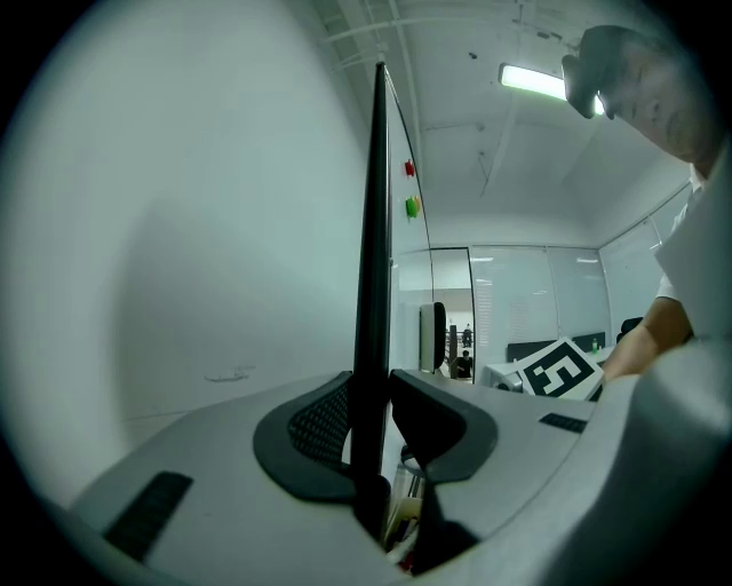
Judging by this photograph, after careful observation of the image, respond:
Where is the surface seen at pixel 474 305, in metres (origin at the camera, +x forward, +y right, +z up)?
(1.975, 1.348, -0.192)

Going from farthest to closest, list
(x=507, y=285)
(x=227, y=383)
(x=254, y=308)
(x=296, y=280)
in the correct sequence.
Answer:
1. (x=507, y=285)
2. (x=296, y=280)
3. (x=254, y=308)
4. (x=227, y=383)

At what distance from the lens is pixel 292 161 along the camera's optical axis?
1.811 ft

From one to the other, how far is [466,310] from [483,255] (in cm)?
80.1

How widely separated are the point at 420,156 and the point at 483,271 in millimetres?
1753

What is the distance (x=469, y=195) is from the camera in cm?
225.2

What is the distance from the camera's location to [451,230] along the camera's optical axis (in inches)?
88.06

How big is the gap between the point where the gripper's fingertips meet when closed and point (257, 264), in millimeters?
475

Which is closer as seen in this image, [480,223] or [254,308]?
[254,308]

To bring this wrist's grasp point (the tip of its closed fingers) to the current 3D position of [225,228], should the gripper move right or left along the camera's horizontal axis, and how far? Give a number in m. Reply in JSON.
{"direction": "left", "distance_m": 0.362}

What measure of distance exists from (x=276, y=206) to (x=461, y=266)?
2354 mm

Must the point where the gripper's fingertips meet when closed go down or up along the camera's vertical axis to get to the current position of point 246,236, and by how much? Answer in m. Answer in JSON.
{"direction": "up", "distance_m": 0.199}

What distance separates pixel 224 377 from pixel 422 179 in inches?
121.05

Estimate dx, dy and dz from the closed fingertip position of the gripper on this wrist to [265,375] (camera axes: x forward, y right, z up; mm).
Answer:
(318, -304, -198)

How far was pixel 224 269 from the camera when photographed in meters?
0.342

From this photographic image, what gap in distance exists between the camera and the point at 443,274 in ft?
7.468

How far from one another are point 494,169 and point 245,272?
3008 mm

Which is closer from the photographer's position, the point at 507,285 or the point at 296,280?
the point at 296,280

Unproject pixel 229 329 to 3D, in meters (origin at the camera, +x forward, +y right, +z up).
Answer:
(0.343, -0.333, -0.094)

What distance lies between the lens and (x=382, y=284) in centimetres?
10.1

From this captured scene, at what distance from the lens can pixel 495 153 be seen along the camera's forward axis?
5.189 feet

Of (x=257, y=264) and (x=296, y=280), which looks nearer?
(x=257, y=264)

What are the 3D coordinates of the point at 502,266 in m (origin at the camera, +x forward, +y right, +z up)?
(1.963, 1.819, 0.322)

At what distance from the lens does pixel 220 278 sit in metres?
0.331

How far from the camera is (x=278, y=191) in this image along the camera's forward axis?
0.504 meters

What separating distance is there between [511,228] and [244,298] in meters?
3.031

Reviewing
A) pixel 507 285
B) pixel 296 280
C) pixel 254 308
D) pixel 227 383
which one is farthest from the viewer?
pixel 507 285
